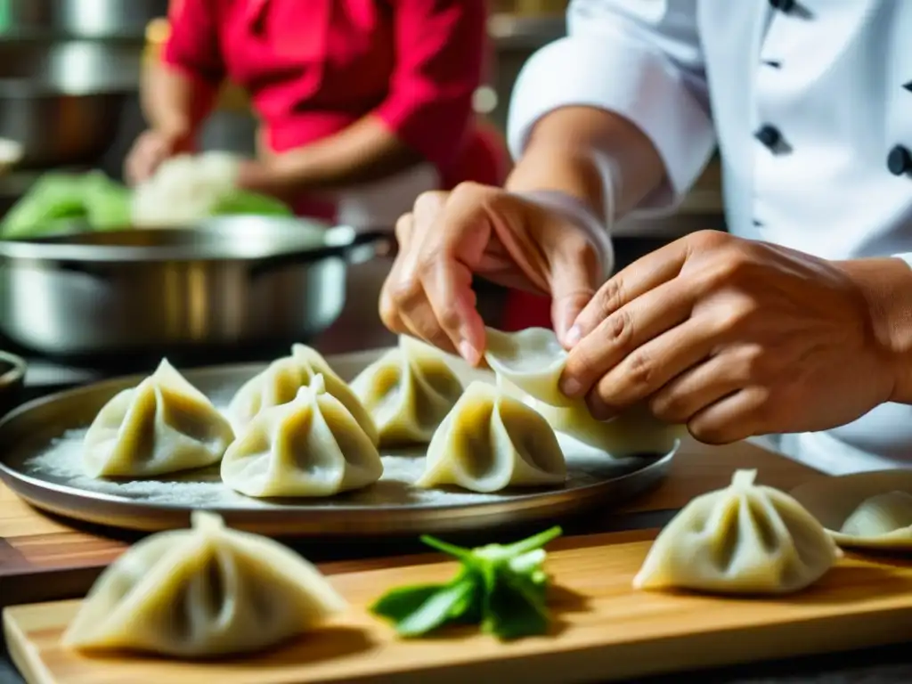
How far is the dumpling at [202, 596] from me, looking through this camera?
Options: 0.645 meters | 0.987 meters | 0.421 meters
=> 0.645 meters
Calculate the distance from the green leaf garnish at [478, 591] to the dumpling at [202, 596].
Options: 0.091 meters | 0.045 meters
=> 0.091 meters
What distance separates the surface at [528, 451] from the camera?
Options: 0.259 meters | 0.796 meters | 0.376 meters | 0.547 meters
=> 0.796 meters
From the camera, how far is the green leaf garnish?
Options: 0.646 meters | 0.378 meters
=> 0.646 meters
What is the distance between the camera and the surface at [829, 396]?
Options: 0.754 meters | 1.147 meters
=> 0.754 meters
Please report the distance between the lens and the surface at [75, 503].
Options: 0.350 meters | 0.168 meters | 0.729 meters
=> 0.729 meters
